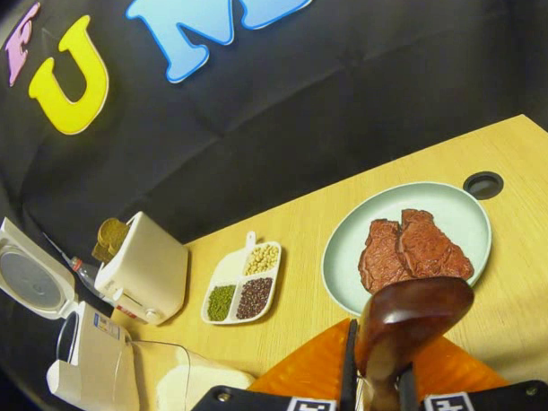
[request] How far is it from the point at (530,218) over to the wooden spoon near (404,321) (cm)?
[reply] 27.0
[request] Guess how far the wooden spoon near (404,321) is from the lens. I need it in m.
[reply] 0.062
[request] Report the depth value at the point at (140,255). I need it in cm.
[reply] 50.1
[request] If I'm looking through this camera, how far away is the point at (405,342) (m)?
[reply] 0.066
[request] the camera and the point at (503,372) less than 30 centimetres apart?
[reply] yes
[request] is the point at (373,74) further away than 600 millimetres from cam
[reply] no
